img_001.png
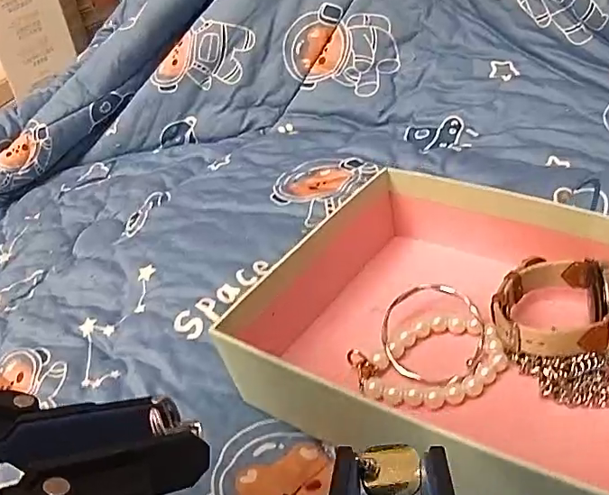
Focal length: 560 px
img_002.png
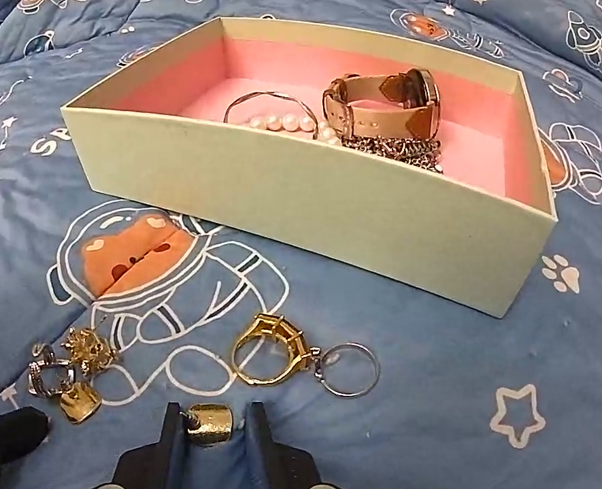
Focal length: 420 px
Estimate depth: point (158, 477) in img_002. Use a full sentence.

Looking through the camera, point (158, 477) in img_002 is about 7.6 cm away.

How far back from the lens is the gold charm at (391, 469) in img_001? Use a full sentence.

Seen from the camera, the gold charm at (391, 469) in img_001 lies at a depth of 12.2 cm.

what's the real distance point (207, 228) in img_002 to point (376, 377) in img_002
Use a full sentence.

From point (207, 228) in img_002 to point (376, 377) in img_002 it is 9.4 cm.

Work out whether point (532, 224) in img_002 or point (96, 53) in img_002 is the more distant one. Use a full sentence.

Between point (532, 224) in img_002 and point (96, 53) in img_002, the object deeper in the scene is point (96, 53) in img_002.

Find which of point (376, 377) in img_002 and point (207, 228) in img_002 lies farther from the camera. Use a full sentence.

Seen from the camera, of point (376, 377) in img_002 and point (207, 228) in img_002 the further one is point (207, 228) in img_002.

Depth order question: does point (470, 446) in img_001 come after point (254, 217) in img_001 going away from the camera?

no

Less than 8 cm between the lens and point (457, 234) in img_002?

no

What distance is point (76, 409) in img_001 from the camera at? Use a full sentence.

The estimated depth of point (76, 409) in img_001 from the camera is 15.3 cm.

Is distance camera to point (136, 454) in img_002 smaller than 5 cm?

no

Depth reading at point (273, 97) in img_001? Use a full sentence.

Point (273, 97) in img_001 is at a depth of 51.2 cm.

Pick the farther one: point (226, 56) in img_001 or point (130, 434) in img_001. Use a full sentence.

Of point (226, 56) in img_001 and point (130, 434) in img_001, the one farther from the camera is point (226, 56) in img_001.

